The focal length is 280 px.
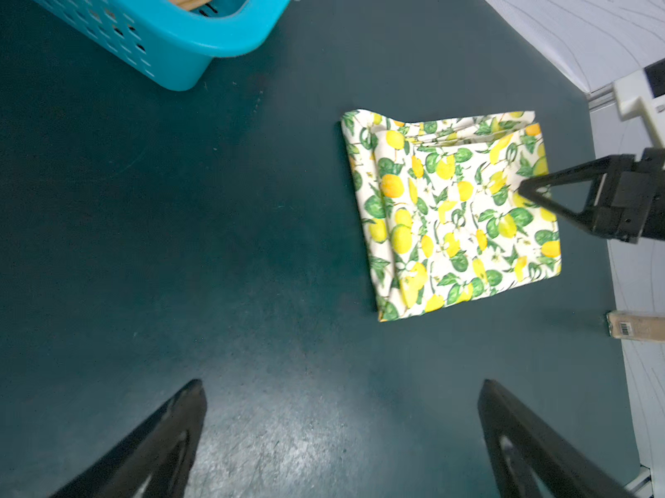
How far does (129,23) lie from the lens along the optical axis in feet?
0.475

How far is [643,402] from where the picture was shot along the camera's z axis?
505 millimetres

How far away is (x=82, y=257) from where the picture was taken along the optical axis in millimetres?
168

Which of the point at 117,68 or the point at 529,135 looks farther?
the point at 529,135

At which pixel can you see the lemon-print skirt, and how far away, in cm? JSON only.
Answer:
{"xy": [451, 211], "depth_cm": 28.6}

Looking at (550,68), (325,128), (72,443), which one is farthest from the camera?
(550,68)

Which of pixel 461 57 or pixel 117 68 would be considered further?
pixel 461 57

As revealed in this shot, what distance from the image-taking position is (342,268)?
9.69 inches

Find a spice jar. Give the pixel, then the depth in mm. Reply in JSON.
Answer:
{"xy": [654, 328], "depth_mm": 433}

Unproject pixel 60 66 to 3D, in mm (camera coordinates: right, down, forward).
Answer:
(-165, -104, 172)

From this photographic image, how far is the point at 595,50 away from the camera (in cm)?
51.4

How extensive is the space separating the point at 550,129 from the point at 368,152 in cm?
43.7

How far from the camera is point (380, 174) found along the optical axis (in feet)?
0.842

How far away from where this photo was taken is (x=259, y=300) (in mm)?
211

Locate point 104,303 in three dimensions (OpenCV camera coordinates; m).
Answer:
(-0.134, 0.030, 0.171)

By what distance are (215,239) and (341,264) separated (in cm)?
10.2

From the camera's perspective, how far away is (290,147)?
237 millimetres

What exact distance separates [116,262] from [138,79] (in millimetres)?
116

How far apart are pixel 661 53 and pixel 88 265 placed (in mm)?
927
